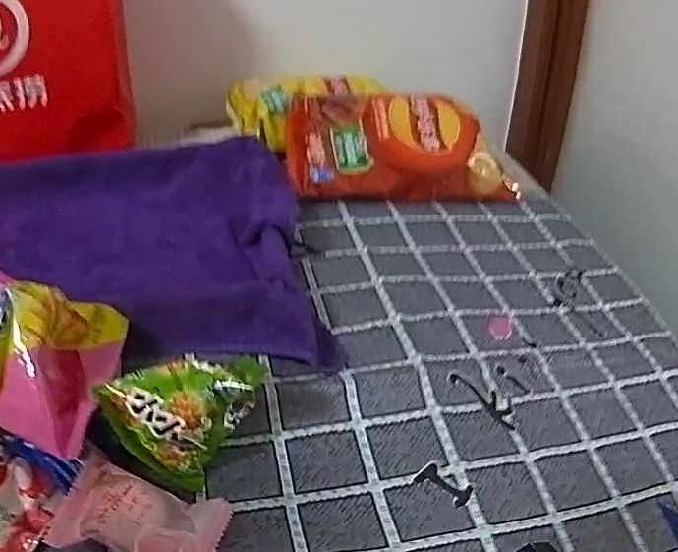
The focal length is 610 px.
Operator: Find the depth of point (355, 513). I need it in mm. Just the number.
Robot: 269
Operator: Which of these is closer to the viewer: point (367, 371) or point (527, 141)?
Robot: point (367, 371)
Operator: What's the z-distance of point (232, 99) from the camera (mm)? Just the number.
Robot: 598
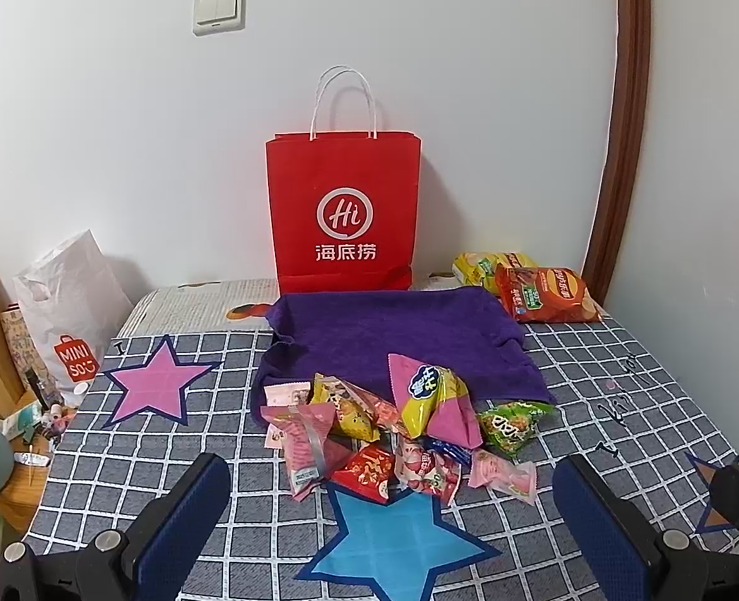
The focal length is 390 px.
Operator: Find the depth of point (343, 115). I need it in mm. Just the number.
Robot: 623
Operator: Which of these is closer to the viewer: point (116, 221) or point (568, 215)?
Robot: point (116, 221)
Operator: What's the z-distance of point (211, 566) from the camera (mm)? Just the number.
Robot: 256
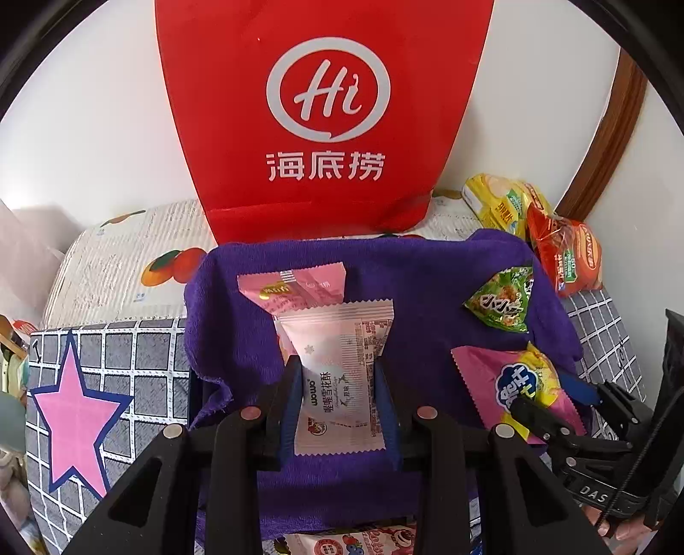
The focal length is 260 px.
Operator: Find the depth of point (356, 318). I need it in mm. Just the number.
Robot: 118
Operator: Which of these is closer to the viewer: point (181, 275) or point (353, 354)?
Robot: point (353, 354)
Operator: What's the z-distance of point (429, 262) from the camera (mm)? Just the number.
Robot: 236
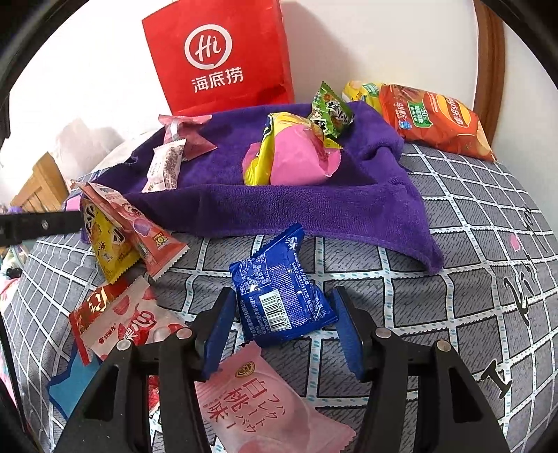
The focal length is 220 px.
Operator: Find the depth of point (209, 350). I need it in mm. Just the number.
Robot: 67
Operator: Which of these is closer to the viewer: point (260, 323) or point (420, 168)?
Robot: point (260, 323)
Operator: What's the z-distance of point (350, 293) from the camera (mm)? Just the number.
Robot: 119
